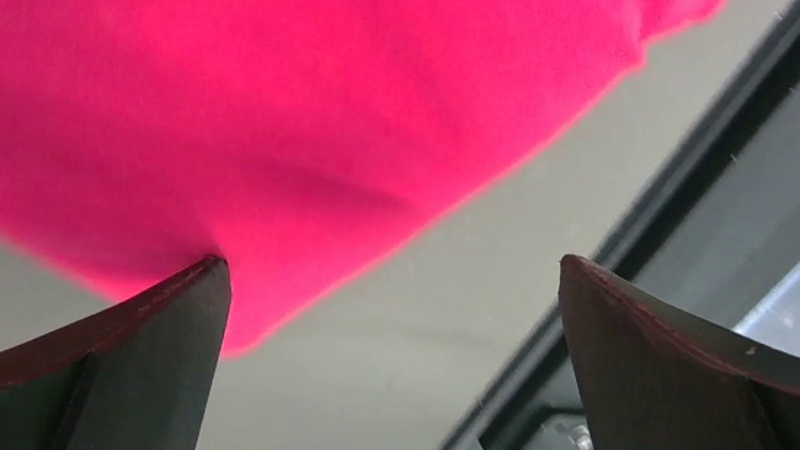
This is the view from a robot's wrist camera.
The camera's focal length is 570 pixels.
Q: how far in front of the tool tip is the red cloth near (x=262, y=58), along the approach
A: 4.0 cm
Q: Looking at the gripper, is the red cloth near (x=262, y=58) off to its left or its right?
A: left
